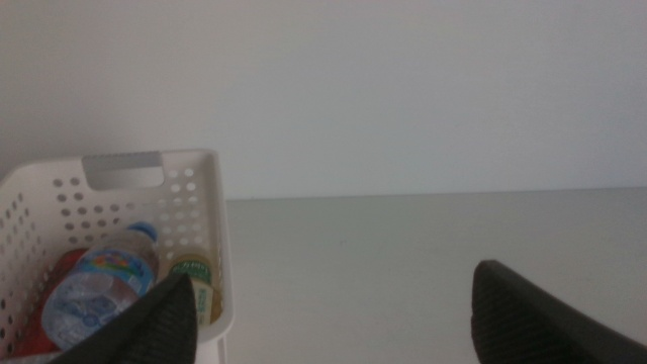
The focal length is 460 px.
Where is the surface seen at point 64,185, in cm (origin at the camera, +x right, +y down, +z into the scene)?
(-24.9, 0.3, 44.2)

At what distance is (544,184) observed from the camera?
706 millimetres

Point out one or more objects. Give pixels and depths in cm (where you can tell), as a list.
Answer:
- red can (54,275): 44.5 cm
- tea bottle (200,276): 45.0 cm
- clear water bottle (102,288)

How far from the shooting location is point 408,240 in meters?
0.590

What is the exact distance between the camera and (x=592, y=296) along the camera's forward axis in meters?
0.492

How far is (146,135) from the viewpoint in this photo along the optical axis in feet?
2.011

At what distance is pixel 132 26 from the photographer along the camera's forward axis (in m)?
0.542

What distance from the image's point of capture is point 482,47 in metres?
0.590

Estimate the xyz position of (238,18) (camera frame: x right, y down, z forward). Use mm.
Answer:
(-101, -194, 546)

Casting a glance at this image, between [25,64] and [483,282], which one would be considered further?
[25,64]

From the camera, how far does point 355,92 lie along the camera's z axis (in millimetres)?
607

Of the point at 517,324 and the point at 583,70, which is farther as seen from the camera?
the point at 583,70

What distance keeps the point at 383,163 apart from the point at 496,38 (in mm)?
219

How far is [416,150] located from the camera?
0.659 m

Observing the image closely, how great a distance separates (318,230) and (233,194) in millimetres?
146

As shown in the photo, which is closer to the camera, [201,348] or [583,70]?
[201,348]

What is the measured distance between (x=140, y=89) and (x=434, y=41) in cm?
37.6

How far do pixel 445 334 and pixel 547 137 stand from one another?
0.370 m
